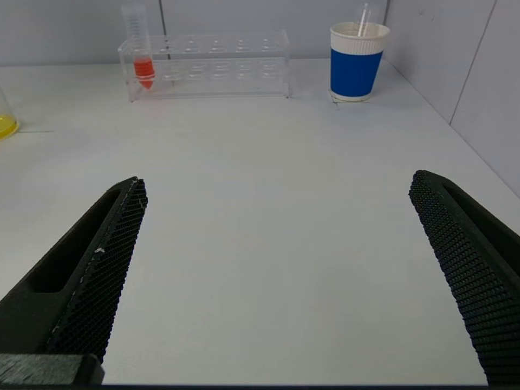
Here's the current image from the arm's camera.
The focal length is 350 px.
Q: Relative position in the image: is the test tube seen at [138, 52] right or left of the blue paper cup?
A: left
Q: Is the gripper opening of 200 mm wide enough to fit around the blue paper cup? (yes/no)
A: yes
